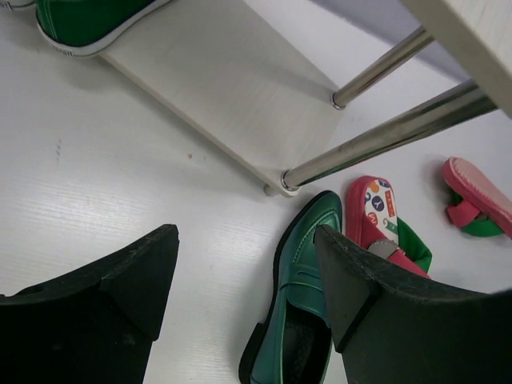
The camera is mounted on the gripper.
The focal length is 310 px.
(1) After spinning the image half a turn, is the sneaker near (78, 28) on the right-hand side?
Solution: Yes
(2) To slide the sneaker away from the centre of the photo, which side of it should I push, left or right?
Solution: Right
